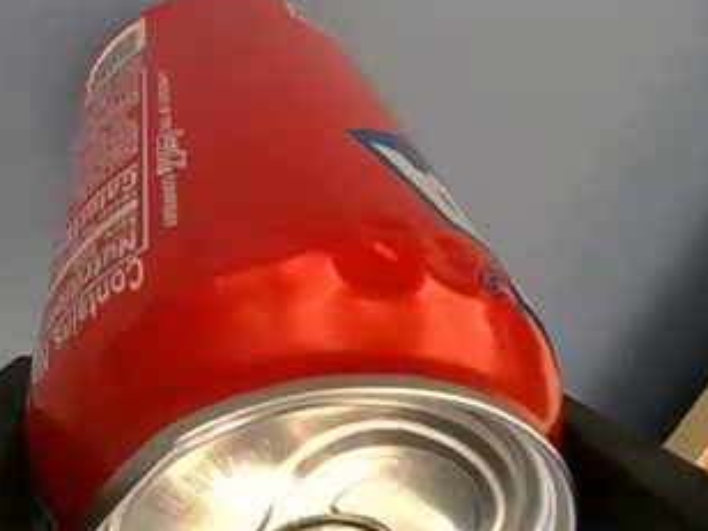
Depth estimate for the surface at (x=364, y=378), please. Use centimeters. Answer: 6.7 centimeters.
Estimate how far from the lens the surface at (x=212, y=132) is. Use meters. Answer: 0.094 meters.
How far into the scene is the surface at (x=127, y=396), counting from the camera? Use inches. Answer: 2.6 inches.
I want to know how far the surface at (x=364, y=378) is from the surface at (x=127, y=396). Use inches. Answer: 0.9 inches.
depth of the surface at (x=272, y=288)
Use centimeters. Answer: 6.9 centimeters.
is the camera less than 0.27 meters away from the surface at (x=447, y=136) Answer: Yes.
